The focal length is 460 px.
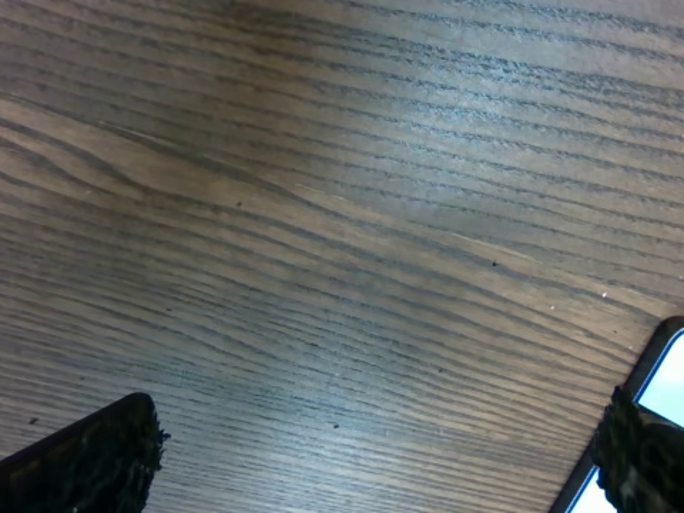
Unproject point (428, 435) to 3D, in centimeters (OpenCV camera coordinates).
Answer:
(3.3, 6.9, 17.5)

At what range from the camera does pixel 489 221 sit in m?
0.149

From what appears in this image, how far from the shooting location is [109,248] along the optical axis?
0.498ft

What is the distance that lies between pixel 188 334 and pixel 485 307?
10.2 cm

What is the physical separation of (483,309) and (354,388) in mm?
55

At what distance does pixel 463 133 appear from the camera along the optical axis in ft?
0.461

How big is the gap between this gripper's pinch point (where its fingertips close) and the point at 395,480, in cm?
10.4

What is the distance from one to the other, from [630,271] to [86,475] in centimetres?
16.6

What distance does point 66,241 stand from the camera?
0.495 feet

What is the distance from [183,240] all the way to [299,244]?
0.119 ft

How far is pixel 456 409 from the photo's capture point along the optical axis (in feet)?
0.563

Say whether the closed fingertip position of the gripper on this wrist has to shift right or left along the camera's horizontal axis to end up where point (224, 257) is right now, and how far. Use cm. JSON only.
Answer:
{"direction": "left", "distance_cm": 4.6}

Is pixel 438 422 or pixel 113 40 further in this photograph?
pixel 438 422

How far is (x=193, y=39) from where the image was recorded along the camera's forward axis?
133mm

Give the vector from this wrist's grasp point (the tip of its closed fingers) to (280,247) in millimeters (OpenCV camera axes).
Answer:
(-28, -37, 57)

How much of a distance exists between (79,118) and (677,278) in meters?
0.203

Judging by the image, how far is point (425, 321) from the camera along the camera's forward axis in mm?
160

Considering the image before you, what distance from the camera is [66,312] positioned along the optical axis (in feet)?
0.520

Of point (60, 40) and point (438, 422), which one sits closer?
point (60, 40)

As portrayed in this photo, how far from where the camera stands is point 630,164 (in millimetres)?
143

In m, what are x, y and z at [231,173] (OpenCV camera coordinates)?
(-0.033, -0.025, 0.144)

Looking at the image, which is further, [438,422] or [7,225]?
[438,422]

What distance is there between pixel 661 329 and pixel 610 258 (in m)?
0.037

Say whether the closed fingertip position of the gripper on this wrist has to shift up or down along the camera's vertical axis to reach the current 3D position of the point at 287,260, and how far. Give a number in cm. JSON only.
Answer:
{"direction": "up", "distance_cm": 3.3}

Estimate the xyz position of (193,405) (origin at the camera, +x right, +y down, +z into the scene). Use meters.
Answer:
(-0.052, 0.053, 0.170)
